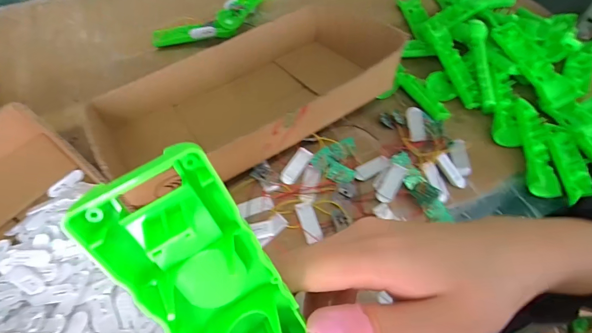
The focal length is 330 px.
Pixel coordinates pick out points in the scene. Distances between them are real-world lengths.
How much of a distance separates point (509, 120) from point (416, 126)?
0.517 ft

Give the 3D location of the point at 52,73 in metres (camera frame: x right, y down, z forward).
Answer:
(-0.460, -0.175, 0.621)

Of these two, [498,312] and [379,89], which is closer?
[498,312]

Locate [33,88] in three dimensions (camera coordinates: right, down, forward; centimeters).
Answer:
(-48.3, -14.4, 60.3)

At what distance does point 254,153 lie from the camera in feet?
1.401

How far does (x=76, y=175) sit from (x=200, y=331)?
442mm

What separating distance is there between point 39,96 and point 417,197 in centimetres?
66.8

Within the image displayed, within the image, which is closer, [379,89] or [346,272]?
[346,272]

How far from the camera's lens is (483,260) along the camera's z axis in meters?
0.145

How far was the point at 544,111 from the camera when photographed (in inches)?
21.42

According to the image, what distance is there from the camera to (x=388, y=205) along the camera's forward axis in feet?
1.470

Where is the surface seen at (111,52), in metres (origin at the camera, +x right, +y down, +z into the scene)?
(-0.368, -0.228, 0.657)

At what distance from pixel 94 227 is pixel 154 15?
758mm

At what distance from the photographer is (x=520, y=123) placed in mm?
525

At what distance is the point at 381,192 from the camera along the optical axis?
1.480ft

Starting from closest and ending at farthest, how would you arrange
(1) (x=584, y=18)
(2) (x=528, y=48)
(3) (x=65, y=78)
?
1. (2) (x=528, y=48)
2. (3) (x=65, y=78)
3. (1) (x=584, y=18)

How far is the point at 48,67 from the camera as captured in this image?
24.61 inches

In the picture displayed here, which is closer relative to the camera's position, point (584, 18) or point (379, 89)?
point (379, 89)

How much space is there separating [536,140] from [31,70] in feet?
2.905

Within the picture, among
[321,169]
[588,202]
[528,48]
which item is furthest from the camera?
[528,48]

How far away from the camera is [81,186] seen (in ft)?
1.505

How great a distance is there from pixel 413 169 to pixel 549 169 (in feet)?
0.699

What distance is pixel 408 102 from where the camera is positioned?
1.844 ft
